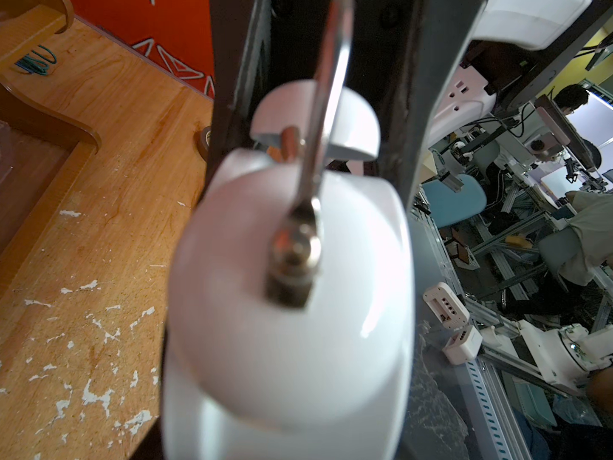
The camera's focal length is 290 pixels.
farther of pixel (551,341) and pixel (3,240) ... pixel (551,341)
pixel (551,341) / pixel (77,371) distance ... 102 cm
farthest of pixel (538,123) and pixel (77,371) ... pixel (538,123)
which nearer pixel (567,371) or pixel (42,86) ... pixel (42,86)
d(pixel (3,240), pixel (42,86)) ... 25 cm
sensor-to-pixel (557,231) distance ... 238 cm
